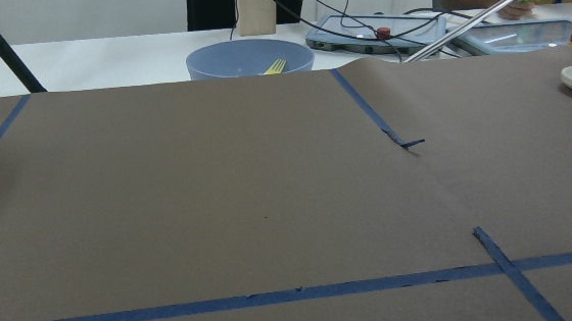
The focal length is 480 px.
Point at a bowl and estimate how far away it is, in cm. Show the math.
Location: (237, 57)
Edges: (186, 62), (312, 52)
Apparent span = √((312 − 186)² + (62 − 52)²) = 126 px
True span ≈ 19.8 cm
Depth = focal length × true span / apparent span = 480 × 19.8 / 126 = 75.4 cm
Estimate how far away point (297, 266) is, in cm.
31.2
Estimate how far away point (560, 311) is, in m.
0.270
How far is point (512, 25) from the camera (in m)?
1.063
